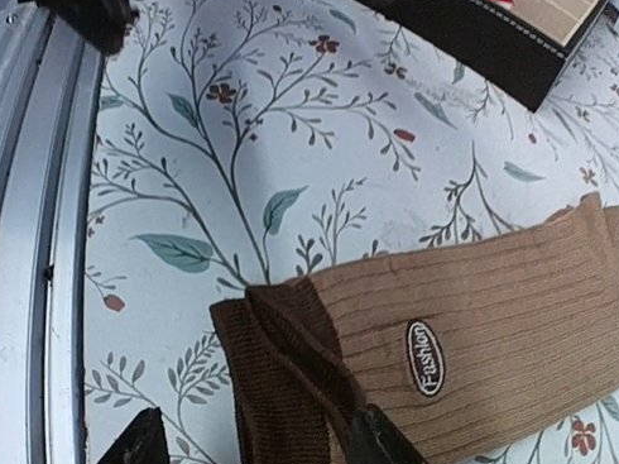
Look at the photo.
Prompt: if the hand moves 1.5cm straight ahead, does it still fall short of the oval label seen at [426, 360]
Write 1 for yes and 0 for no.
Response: 1

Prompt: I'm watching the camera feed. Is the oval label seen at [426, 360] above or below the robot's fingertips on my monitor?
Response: The oval label seen at [426, 360] appears above the robot's fingertips in the camera image.

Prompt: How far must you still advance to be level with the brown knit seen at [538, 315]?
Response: 4.8cm from the fingertips.

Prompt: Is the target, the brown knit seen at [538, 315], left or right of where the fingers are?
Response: Pretty sure it's right.

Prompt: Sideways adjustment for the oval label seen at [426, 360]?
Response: I'd say 5.8cm to the right.

